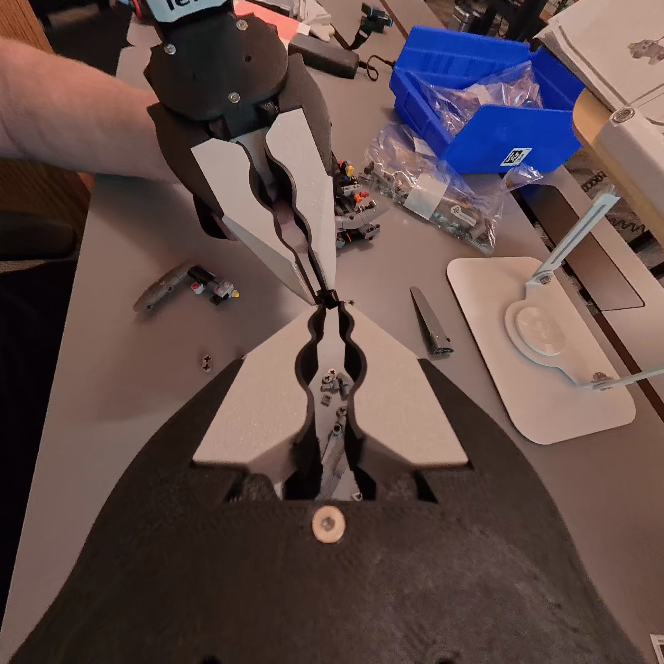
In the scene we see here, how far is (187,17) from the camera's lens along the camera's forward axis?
144 millimetres

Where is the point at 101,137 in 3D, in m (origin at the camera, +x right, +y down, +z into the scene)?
(-0.207, -0.175, 0.250)

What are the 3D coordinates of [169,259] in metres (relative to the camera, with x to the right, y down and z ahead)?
(-0.163, -0.073, 0.279)

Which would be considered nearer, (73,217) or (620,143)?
(620,143)

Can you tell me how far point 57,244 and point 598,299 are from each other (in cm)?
79.6

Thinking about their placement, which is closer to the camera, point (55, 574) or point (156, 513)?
point (156, 513)

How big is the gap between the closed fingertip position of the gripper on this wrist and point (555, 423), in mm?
279

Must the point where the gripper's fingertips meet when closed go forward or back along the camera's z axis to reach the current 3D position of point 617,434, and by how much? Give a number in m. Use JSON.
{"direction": "forward", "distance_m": 0.141}

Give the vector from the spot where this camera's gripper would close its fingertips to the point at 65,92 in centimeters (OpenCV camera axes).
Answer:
(-22.8, -19.0, 8.6)

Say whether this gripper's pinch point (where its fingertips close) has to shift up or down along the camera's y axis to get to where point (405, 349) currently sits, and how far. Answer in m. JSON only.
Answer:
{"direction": "down", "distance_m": 0.021}

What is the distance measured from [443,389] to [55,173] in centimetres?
70.1

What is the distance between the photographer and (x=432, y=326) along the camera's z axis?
29.6cm

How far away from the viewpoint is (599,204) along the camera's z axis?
248 millimetres

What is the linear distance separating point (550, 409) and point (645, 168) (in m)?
0.214

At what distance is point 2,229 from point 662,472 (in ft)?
2.867

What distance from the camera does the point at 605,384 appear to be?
0.907ft

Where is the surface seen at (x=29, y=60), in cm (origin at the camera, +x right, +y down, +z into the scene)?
(-25.9, -23.2, 23.8)

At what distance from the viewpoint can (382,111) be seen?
0.497 meters

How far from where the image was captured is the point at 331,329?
0.281 m

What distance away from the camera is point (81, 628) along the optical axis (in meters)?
0.039

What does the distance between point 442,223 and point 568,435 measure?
28.3 centimetres

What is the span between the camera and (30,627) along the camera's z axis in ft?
0.515

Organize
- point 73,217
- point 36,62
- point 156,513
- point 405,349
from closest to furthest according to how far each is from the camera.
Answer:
1. point 156,513
2. point 405,349
3. point 36,62
4. point 73,217

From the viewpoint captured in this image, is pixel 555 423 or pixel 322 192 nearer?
pixel 322 192

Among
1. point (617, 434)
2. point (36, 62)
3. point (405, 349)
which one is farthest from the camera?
point (617, 434)

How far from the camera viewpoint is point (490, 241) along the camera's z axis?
1.228 feet

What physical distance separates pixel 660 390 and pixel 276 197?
0.481 meters
